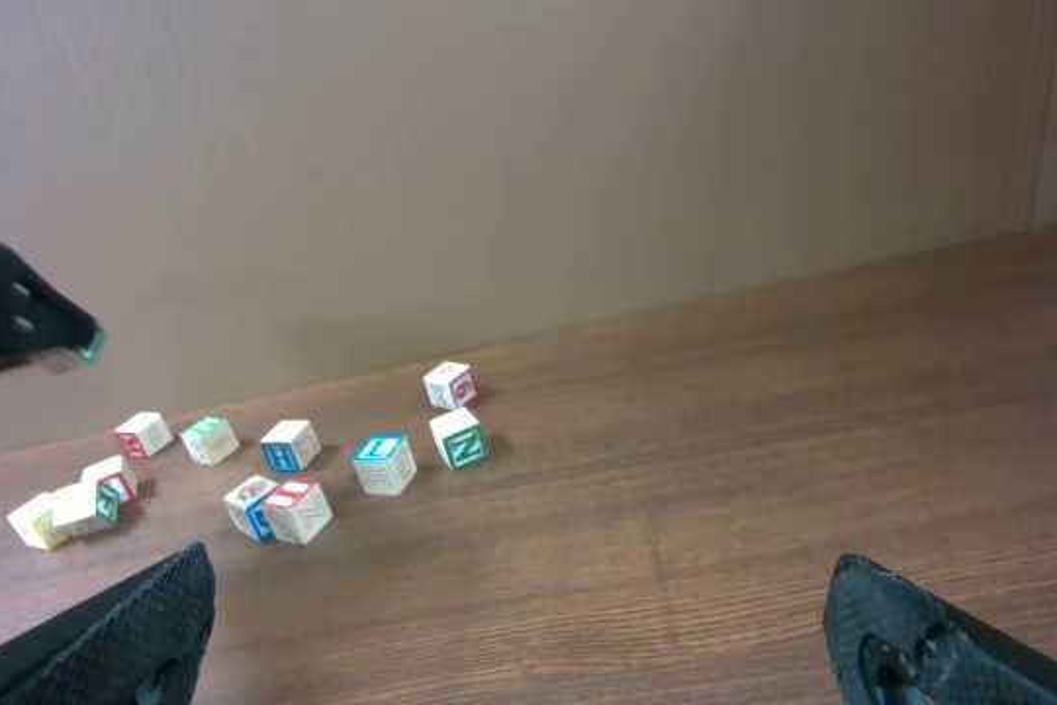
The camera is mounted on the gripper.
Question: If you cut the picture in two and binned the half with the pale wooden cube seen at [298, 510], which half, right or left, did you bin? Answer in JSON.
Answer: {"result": "left"}

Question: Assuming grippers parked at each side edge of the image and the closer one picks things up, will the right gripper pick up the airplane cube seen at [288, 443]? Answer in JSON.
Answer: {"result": "no"}

